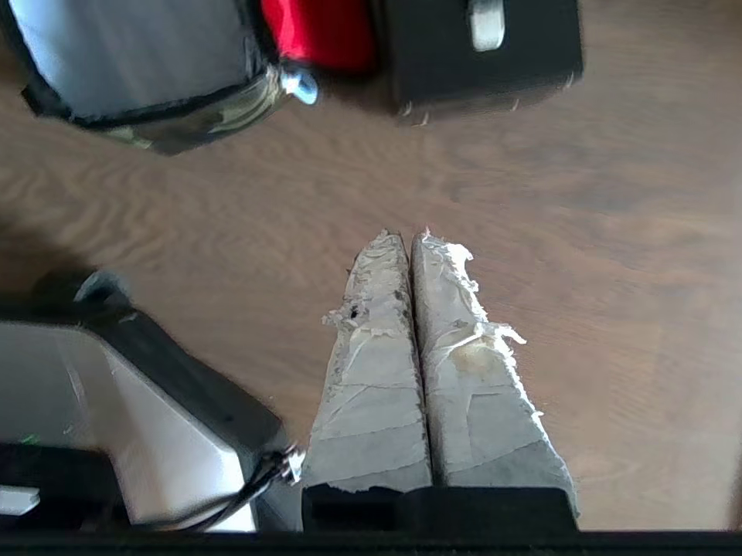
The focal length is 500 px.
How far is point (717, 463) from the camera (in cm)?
63.6
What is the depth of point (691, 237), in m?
0.582
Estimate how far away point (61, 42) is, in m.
0.451
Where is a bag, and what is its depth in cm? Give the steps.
Location: (154, 70)
Endpoints: (28, 77), (290, 77)
Apparent span = 290 - 28 = 262 px
Actual span ~ 22.4 cm
Distance from the camera = focal length * actual span / apparent span = 500 * 22.4 / 262 = 42.7 cm
